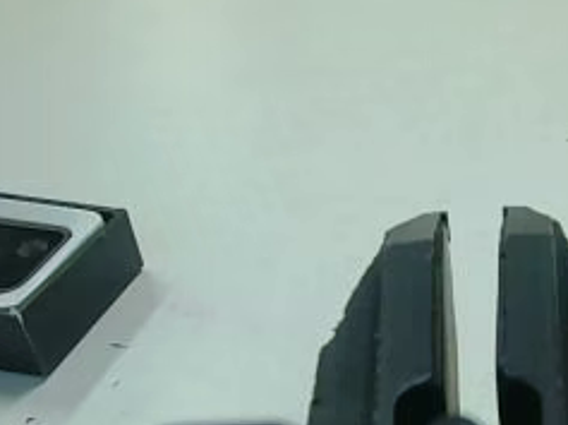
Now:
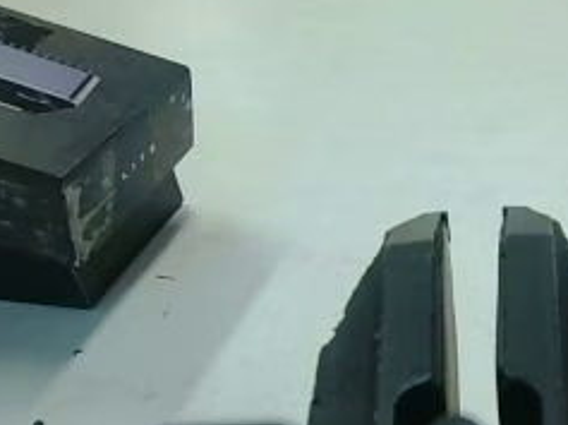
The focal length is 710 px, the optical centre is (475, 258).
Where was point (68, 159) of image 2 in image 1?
moved
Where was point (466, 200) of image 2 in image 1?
hidden
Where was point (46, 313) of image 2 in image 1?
[6, 377]
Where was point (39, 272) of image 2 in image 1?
[1, 339]
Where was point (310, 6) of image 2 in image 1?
[287, 62]
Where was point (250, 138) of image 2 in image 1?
[219, 200]
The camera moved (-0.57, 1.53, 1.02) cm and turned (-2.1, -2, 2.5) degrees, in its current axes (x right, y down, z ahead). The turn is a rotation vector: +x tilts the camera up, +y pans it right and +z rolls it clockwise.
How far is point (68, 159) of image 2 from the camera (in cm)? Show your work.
In image 1: it moved, so can't triangulate
Depth ≈ 15.0 cm
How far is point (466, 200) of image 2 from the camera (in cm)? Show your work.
In image 1: hidden, so can't triangulate
Depth ≈ 21.0 cm
